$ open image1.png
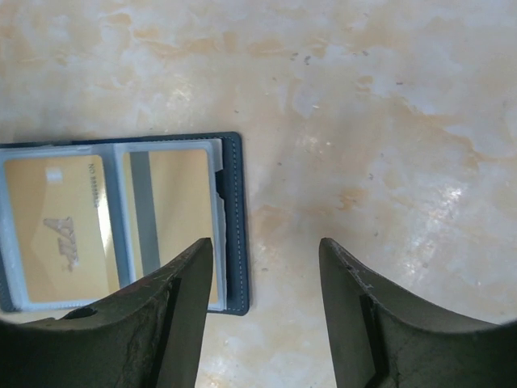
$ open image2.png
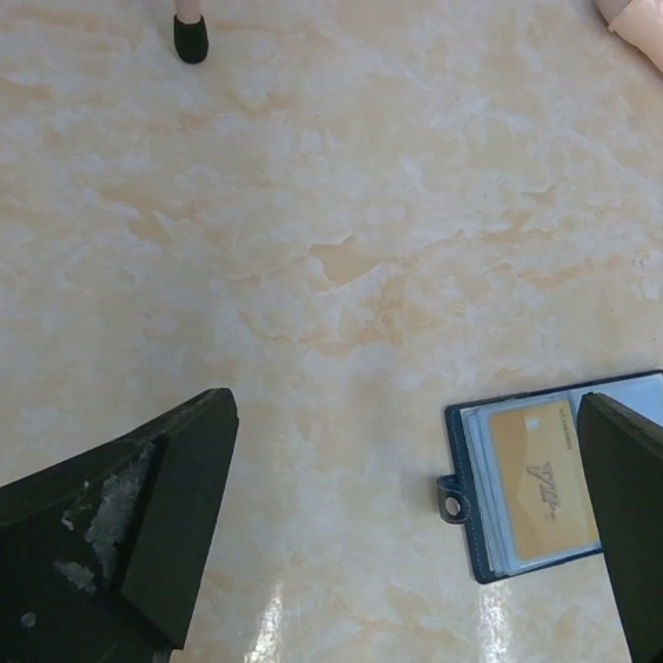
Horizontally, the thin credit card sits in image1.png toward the left.
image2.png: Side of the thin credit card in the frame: right.
